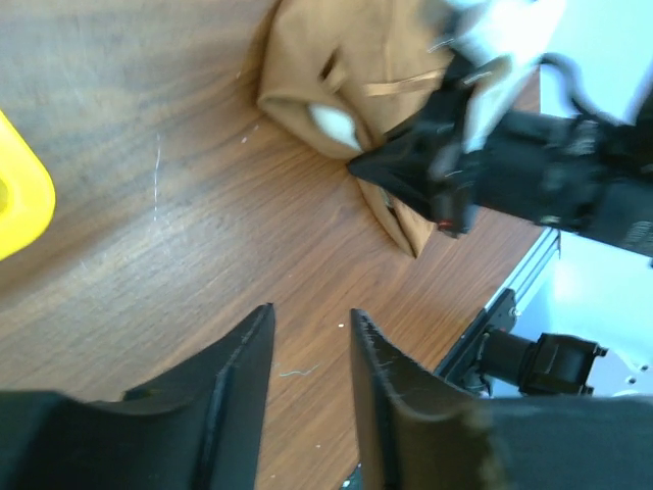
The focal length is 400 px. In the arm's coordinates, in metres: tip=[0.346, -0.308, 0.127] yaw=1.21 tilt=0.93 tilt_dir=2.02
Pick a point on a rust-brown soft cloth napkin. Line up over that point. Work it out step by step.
Rust-brown soft cloth napkin: at (354, 56)
Going straight down, the gripper lands at: (180, 257)
Gap right in the image ≈ 0.121 m
Gap up in the image ≈ 0.125 m
Image right, in the arm's axes = (cos(yaw), sin(yaw)) = (cos(1.21), sin(1.21)) = (0.353, 0.936)
Image up, in the arm's axes = (-sin(yaw), cos(yaw)) = (-0.936, 0.353)
Move = gap right × image right + gap up × image up = 0.121 × (0.353, 0.936) + 0.125 × (-0.936, 0.353) = (-0.074, 0.157) m
Goal = tip + move = (0.346, -0.308) + (-0.074, 0.157) = (0.272, -0.151) m
Length of the move = √((-0.074)² + 0.157²) = 0.174 m
Lined up before moving (within 0.02 m)? 0.174 ≥ 0.02, so no
